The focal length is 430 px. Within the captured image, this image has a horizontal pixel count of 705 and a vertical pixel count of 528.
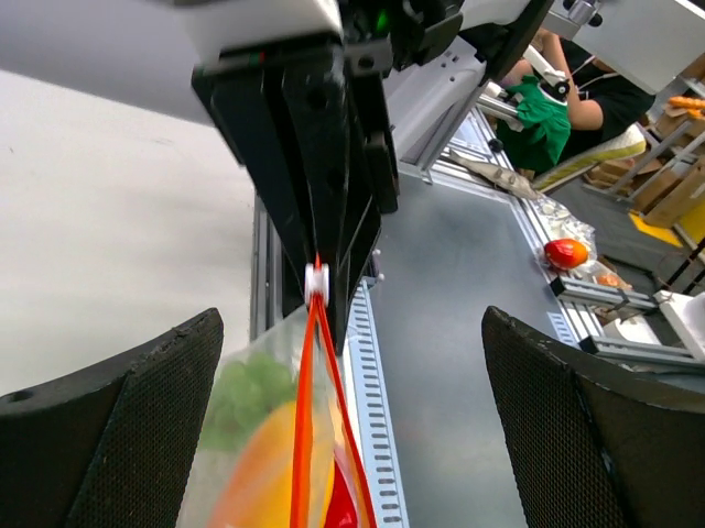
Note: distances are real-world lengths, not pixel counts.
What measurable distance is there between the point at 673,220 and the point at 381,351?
168.76 inches

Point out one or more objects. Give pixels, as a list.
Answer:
- zipper (301, 440)

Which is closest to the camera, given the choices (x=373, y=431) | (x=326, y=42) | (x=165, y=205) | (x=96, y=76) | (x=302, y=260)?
(x=326, y=42)

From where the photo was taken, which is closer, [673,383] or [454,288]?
[454,288]

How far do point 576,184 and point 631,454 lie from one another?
3.964 meters

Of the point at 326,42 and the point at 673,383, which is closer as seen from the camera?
the point at 326,42

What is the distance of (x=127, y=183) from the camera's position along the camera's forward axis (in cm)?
52.4

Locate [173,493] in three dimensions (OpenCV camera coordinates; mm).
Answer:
(-48, 59, 111)

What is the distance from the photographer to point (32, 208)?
448 millimetres

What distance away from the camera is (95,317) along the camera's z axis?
404 millimetres

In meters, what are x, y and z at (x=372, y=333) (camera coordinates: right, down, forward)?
(0.020, 0.082, 0.532)

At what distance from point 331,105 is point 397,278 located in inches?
18.57

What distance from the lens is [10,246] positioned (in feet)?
1.356

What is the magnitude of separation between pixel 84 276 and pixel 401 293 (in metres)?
0.378

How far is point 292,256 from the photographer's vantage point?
0.610ft

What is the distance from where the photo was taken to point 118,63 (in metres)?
0.632

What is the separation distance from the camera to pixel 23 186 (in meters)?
0.461

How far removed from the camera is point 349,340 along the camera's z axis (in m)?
0.511
